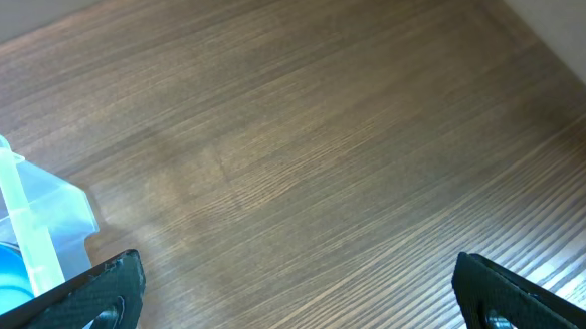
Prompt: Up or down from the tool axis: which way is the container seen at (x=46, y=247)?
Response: Shift down.

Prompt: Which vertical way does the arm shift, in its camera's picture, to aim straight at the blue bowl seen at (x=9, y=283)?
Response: Down, as the camera sees it.

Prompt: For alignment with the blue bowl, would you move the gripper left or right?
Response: I'd say left.

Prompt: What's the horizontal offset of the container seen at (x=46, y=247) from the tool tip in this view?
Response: About 20.3 cm left.

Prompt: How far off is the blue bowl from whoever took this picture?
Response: It's about 30.3 cm away.

